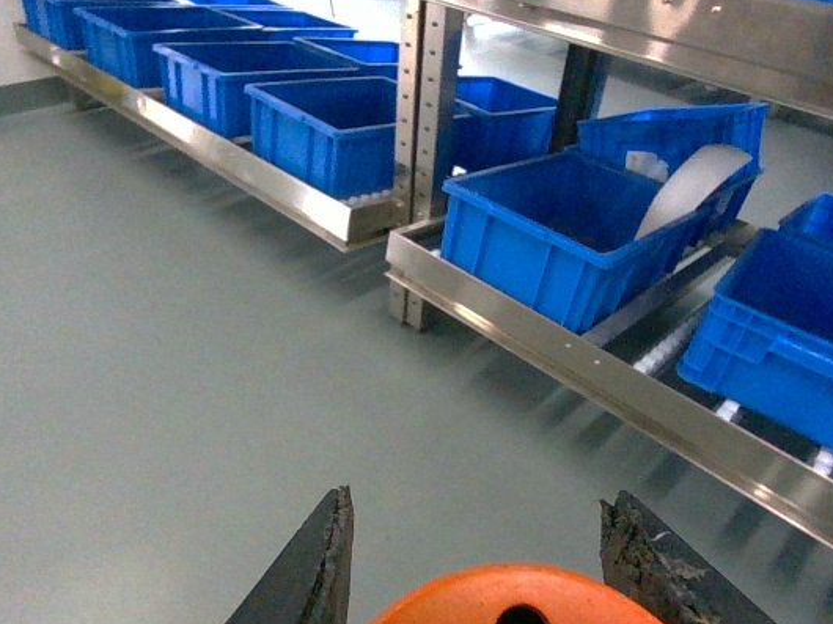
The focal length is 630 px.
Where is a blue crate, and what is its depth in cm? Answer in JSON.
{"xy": [521, 225], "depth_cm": 106.8}
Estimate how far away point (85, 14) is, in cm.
195.2
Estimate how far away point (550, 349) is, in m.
1.120
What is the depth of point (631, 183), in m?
1.406
